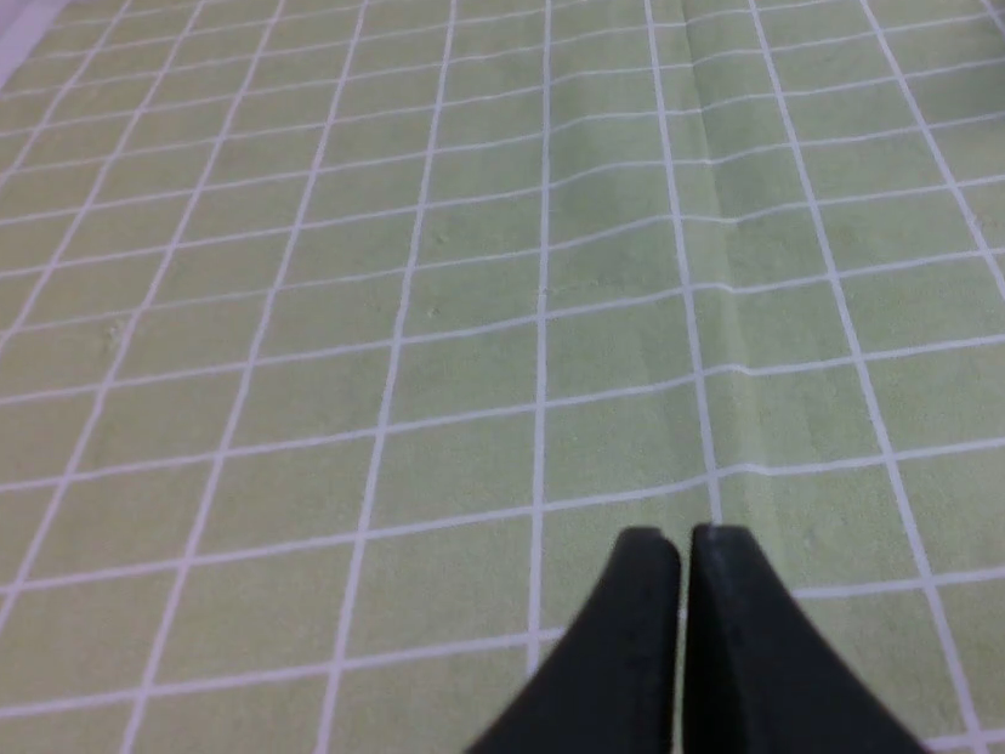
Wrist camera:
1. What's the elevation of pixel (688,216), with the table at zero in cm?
About 0.0 centimeters
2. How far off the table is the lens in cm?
About 22.1 centimeters
